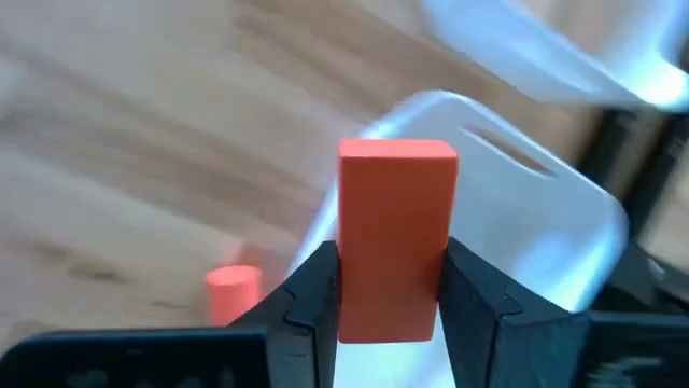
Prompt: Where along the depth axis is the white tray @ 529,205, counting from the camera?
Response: approx. 23.8 centimeters

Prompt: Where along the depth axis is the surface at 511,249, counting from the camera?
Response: approx. 25.7 centimeters

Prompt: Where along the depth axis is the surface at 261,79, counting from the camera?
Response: approx. 21.3 centimeters

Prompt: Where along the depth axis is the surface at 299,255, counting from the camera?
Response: approx. 23.6 centimeters

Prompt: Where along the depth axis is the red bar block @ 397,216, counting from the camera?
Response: approx. 8.8 centimeters

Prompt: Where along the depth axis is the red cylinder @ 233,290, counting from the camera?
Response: approx. 20.5 centimeters

